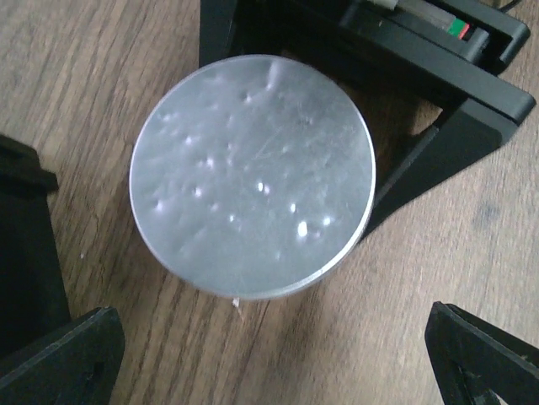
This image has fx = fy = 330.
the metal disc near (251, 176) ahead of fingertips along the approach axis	31 millimetres
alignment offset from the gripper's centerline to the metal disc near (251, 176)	left 8 millimetres, then up 34 millimetres
